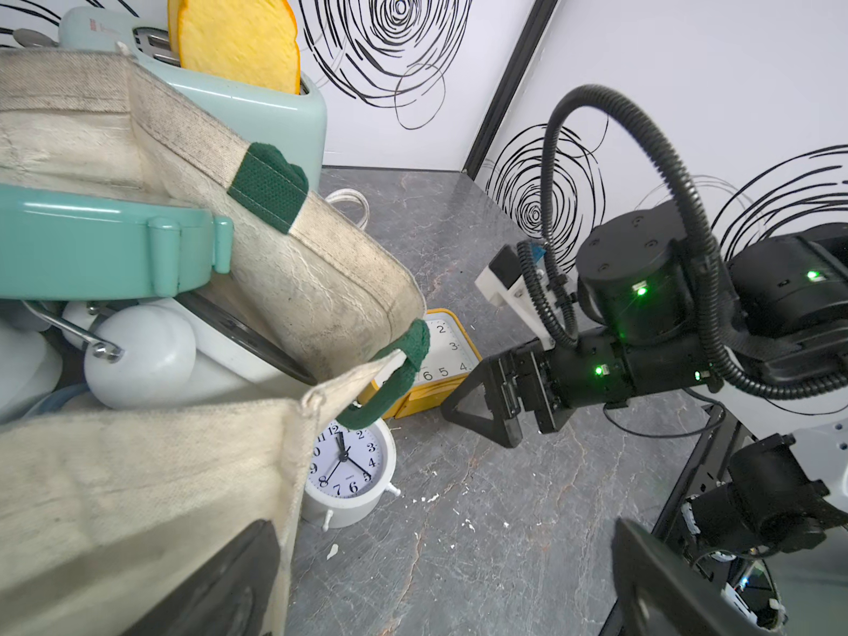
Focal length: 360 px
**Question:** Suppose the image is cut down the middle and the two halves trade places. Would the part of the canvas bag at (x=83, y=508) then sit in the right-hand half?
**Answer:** yes

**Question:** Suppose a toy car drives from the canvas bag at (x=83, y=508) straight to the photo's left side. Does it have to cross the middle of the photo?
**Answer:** no

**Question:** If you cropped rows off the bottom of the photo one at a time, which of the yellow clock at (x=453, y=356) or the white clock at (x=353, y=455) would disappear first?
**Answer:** the white clock

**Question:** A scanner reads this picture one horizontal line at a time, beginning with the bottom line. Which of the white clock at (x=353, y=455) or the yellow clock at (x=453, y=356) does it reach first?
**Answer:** the white clock

